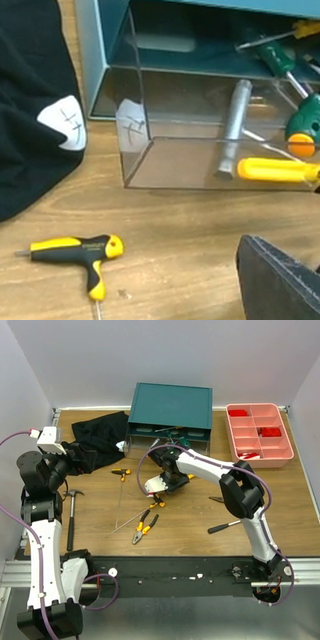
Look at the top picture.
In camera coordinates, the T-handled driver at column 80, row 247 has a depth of 43.3 cm.
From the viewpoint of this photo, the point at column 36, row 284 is 42.2 cm away.
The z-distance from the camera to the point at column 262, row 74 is 50.1 cm.
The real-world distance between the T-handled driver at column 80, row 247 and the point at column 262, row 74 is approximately 23.1 cm.
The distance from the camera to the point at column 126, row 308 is 43.5 cm.
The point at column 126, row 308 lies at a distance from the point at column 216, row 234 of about 11.7 cm.
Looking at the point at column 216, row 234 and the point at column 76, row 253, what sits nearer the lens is the point at column 76, row 253.
